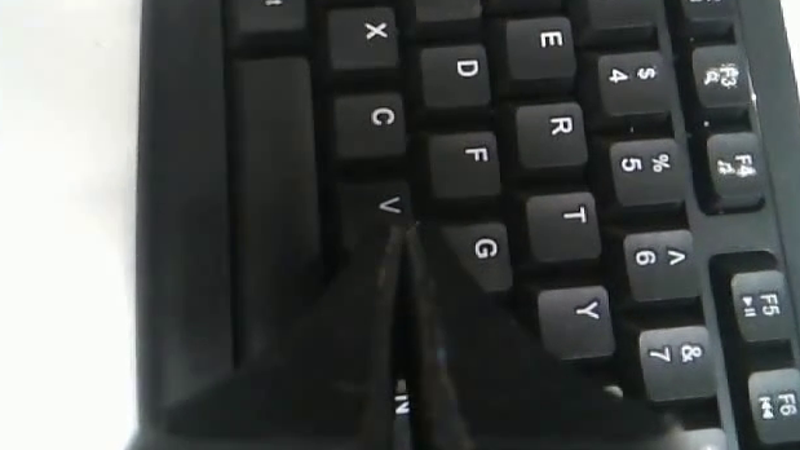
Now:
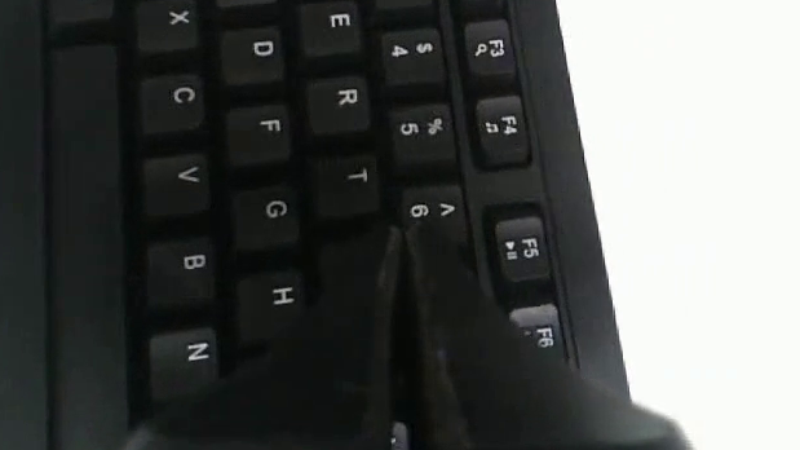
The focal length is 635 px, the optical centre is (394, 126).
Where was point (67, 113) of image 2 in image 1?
[256, 131]
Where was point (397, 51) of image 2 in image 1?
[615, 75]
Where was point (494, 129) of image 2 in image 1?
[728, 169]
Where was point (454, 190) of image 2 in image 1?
[683, 236]
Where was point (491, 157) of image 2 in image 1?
[724, 200]
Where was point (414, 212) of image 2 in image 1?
[640, 259]
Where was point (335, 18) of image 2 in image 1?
[545, 37]
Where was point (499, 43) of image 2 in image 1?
[731, 71]
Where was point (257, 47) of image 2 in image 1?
[461, 66]
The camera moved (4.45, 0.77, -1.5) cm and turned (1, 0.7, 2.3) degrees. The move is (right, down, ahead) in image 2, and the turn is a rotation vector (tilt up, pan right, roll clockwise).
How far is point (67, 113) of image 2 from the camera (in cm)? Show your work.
Match in image 1: (256, 131)
Lens distortion: small
With the camera's turn undone = (256, 131) rotated by (-1, -0.7, -2.3) degrees = (248, 148)
Parallax in x = 248 - 67 = 181 px
Pixels from centre = 248 - 394 = -146 px
Depth = (focal length * move right - pixels from centre * move ahead) / parallax = (635 * 4.45 - (-146) * (-1.5)) / 181 = (2825.75 - 219) / 181 = 2606.75 / 181 = 14.4 cm
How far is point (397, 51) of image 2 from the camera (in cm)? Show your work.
Match in image 1: (615, 75)
Lens distortion: small
With the camera's turn undone = (615, 75) rotated by (-1, -0.7, -2.3) degrees = (604, 78)
Parallax in x = 604 - 397 = 207 px
Pixels from centre = 604 - 394 = 210 px
Depth = (focal length * move right - pixels from centre * move ahead) / parallax = (635 * 4.45 - 210 * (-1.5)) / 207 = (2825.75 - (-315)) / 207 = 3140.75 / 207 = 15.2 cm
